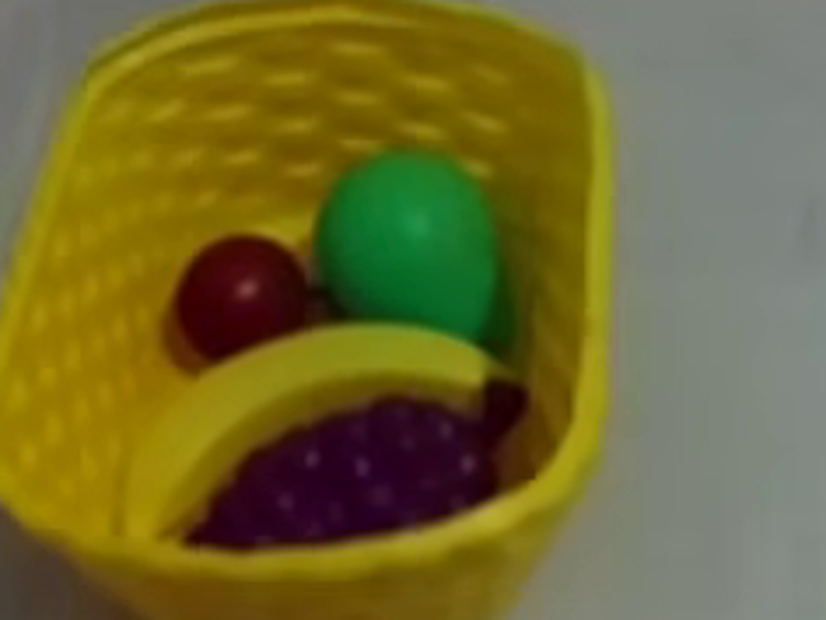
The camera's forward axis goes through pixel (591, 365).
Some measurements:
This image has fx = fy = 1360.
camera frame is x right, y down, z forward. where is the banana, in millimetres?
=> (-87, 1, 443)
